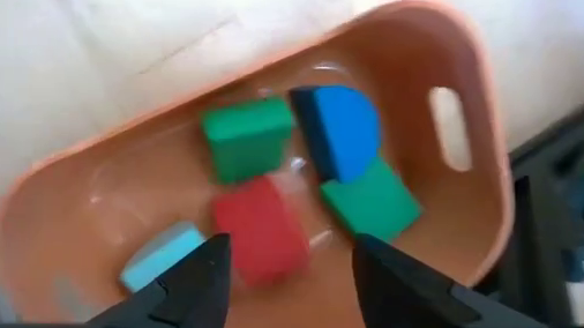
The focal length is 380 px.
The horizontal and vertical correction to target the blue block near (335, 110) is 1.9 cm right and 3.1 cm up.
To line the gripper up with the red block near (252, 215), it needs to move 1.2 cm left.
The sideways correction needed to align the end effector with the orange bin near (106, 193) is 7.3 cm left.
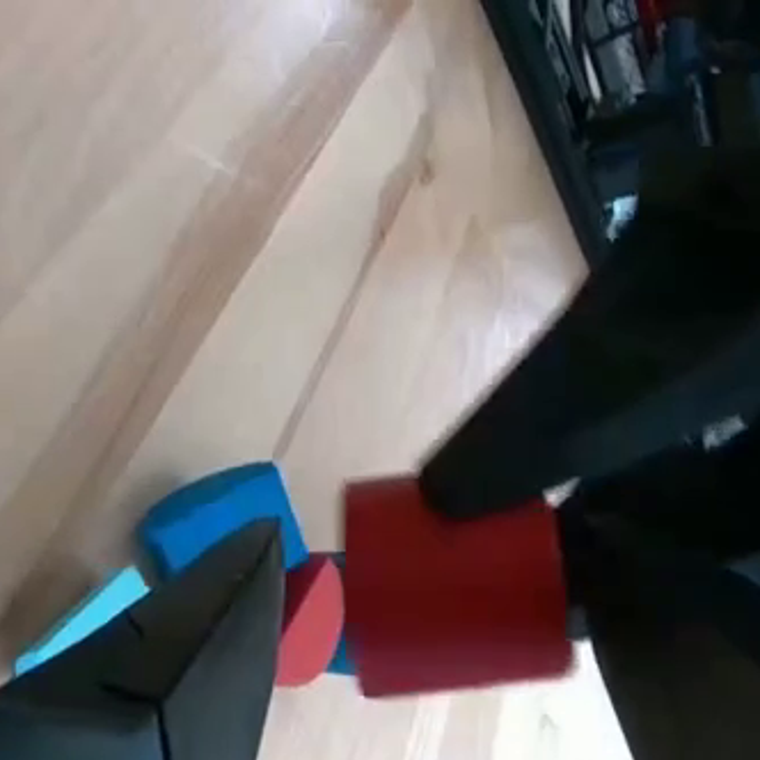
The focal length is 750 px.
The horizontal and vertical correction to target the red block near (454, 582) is 0.4 cm right and 0.0 cm down.
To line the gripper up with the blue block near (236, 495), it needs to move 4.0 cm left.
